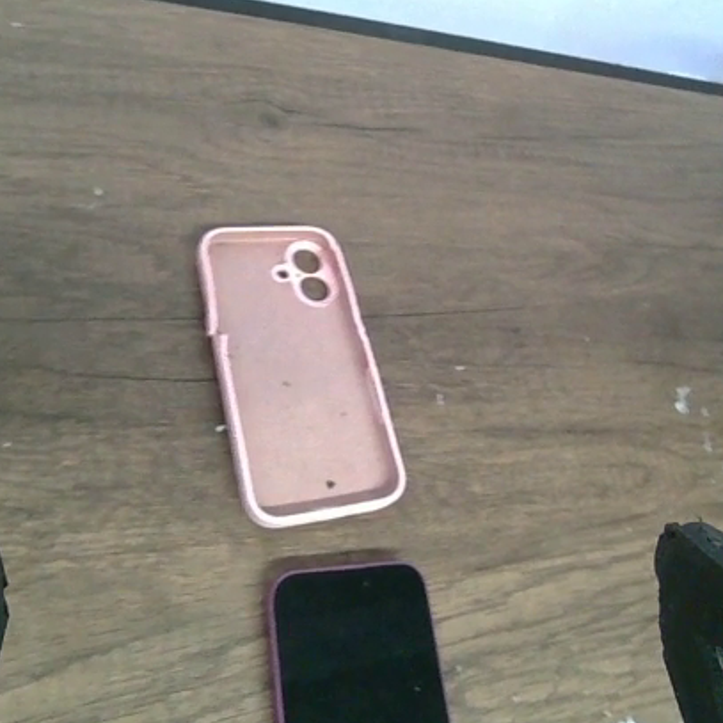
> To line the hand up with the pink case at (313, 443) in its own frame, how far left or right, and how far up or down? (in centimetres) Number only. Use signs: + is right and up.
(-0.5, -11.9)
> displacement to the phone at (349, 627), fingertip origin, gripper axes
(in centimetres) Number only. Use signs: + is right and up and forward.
(1.0, -16.4, 13.2)
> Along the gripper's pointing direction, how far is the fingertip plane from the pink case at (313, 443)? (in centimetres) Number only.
19.8
